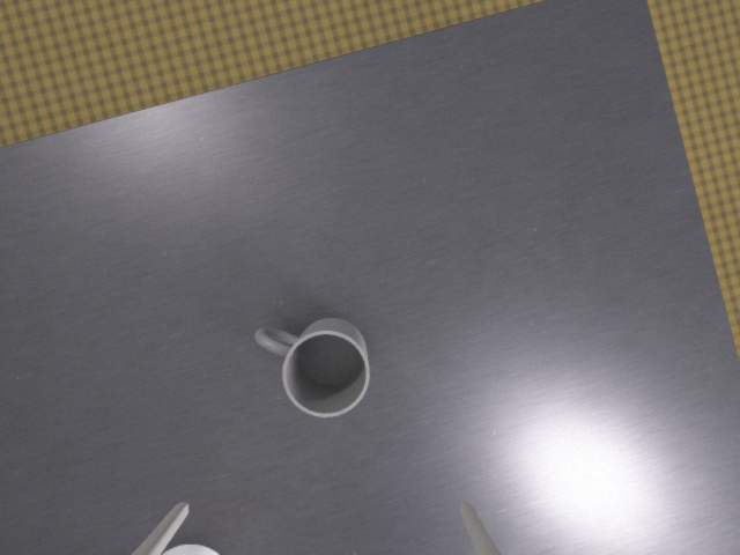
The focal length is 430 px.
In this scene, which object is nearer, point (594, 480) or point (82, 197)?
point (82, 197)

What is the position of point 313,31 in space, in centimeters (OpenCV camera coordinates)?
(-13.8, -60.5, 106.0)

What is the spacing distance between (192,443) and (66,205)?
0.902 ft

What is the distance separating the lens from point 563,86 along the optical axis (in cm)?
45.2

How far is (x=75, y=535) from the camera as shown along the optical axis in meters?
0.445

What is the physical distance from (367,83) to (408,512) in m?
0.453

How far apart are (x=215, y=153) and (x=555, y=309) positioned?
0.391 m

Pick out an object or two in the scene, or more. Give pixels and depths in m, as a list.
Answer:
- mug (322, 365): 0.446 m

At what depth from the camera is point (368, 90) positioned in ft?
1.459

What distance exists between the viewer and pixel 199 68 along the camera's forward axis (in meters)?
1.051

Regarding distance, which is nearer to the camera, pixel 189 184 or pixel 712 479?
pixel 189 184

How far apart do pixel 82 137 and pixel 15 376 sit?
0.253 metres

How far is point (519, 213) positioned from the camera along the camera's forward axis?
1.490 feet

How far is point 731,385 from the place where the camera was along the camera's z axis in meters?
0.468

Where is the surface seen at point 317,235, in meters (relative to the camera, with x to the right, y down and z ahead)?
(-0.055, -0.044, 0.446)

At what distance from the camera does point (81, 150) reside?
0.435 m

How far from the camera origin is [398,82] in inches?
17.55
